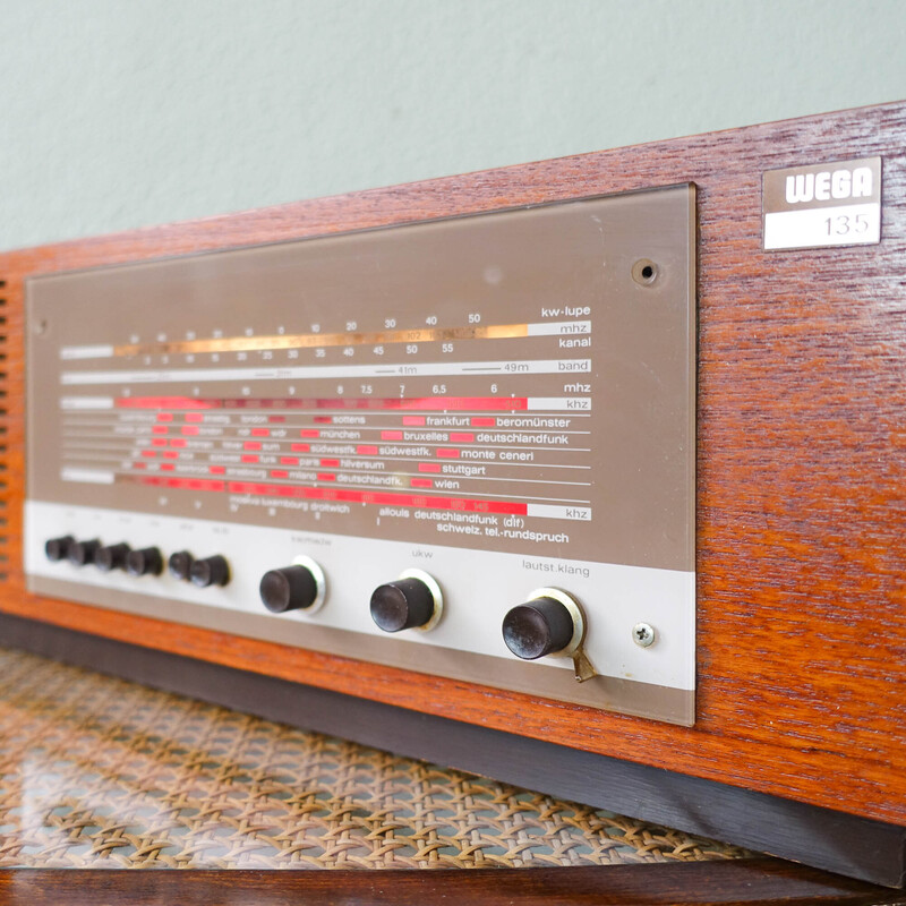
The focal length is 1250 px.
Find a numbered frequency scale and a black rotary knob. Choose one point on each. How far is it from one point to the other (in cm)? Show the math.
Numbered frequency scale: at (393, 444), depth ≈ 44.9 cm
Black rotary knob: at (538, 629), depth ≈ 39.2 cm
Difference across the image ≈ 7.5 cm
Depth difference = 44.9 - 39.2 = 5.7 cm
Distance = sqrt(difference across the image^2 + depth difference^2) = sqrt(7.5^2 + 5.7^2) = 9.4 cm
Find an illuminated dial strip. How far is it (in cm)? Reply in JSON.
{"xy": [332, 339], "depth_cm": 46.7}
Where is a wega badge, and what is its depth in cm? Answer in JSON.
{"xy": [822, 205], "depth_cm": 36.6}
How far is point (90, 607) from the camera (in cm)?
56.0
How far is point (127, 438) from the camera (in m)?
0.540
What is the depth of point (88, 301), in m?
0.554
